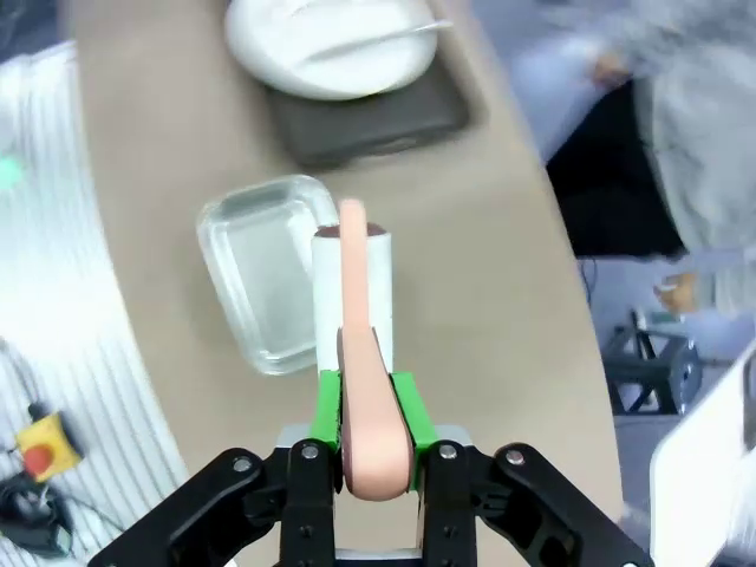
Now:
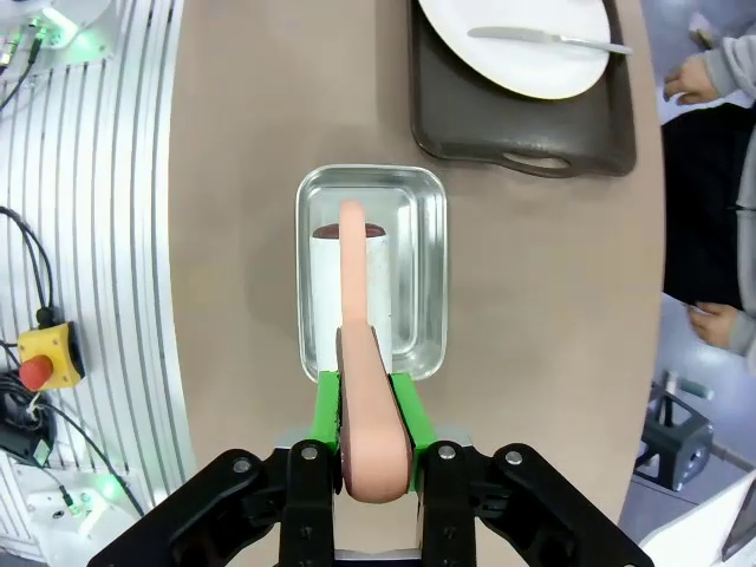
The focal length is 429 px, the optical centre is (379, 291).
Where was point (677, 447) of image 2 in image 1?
[666, 372]
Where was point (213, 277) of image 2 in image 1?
[165, 320]
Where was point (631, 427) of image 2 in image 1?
[586, 345]
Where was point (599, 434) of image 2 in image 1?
[557, 360]
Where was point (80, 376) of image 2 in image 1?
[80, 456]
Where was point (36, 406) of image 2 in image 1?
[47, 499]
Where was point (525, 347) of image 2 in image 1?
[450, 302]
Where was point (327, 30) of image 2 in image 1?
[202, 97]
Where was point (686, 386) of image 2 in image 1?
[658, 318]
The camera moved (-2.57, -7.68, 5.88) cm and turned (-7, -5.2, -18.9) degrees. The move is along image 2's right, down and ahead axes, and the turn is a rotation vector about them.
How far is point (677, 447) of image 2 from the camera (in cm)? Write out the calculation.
Same point in image 1: (666, 372)
Lens distortion: too large to triangulate
Estimated depth ≈ 120.6 cm
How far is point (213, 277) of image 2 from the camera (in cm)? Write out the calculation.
Same point in image 1: (165, 320)
Lens distortion: too large to triangulate
Estimated depth ≈ 37.6 cm
